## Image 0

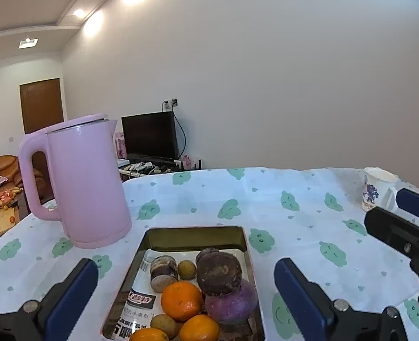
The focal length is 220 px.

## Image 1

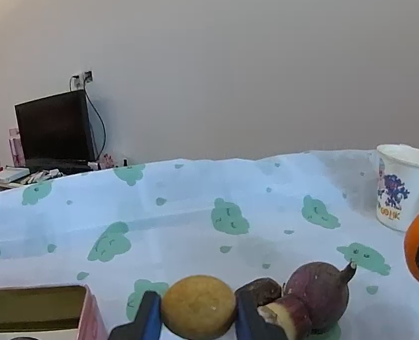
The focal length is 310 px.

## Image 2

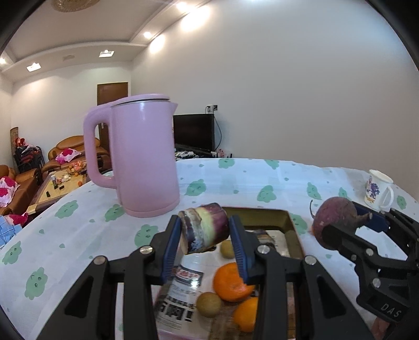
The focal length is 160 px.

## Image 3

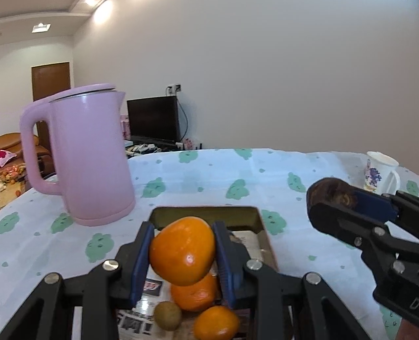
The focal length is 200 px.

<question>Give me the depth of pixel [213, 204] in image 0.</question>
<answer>About 0.47 metres.</answer>
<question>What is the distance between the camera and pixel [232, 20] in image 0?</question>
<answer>About 1.38 metres.</answer>
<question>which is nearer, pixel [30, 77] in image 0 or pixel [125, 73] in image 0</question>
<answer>Pixel [125, 73] in image 0.</answer>
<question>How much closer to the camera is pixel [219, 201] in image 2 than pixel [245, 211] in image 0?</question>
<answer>0.09 metres.</answer>
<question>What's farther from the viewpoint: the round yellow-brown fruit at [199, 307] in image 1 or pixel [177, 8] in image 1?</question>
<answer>Pixel [177, 8] in image 1.</answer>
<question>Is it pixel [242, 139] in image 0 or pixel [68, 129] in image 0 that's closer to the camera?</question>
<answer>Pixel [68, 129] in image 0.</answer>
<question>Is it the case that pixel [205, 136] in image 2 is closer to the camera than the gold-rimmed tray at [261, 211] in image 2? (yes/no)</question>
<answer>No.</answer>
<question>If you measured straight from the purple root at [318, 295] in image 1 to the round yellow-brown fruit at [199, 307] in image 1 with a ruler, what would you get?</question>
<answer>About 0.12 metres.</answer>
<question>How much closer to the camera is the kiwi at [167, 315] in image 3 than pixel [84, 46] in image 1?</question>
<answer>1.54 metres.</answer>
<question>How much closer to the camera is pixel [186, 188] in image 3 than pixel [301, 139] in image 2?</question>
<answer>0.77 metres.</answer>
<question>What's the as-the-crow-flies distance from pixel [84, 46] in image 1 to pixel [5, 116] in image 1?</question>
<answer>About 1.15 metres.</answer>
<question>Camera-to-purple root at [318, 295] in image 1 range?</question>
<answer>About 0.18 metres.</answer>
